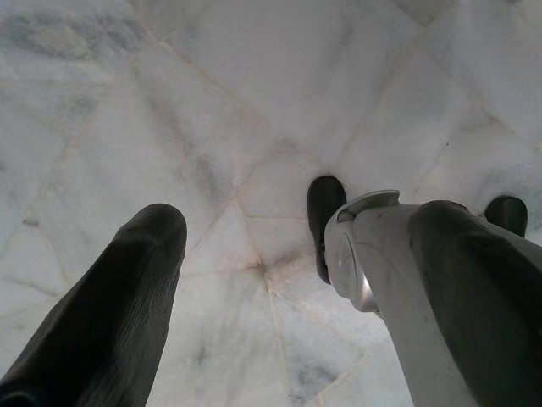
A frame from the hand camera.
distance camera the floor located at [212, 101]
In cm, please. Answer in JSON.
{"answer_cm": 59.7}
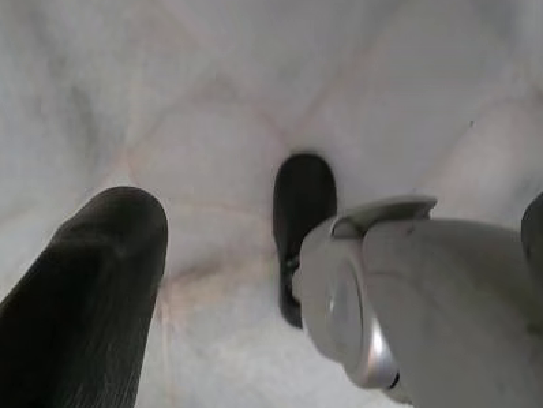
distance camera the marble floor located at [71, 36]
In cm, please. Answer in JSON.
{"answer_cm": 59.0}
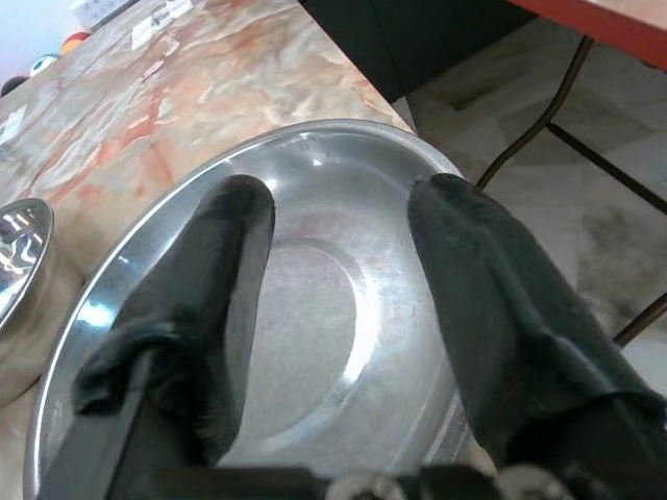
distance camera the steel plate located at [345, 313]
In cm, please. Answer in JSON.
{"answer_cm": 16.8}
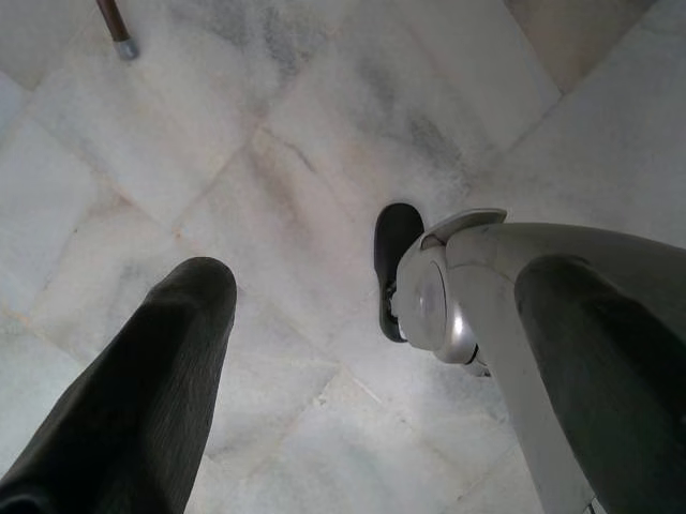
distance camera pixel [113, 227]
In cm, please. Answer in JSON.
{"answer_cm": 60.9}
